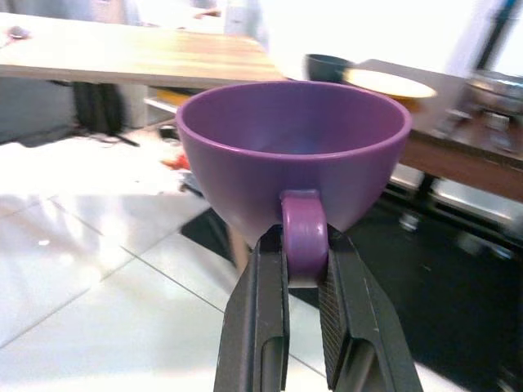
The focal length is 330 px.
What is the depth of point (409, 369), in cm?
6.2
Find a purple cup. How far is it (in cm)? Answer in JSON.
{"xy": [253, 161], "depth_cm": 10.0}
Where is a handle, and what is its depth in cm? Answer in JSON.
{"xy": [306, 244], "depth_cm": 8.7}
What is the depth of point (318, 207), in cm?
9.4
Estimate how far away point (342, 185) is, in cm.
10.6
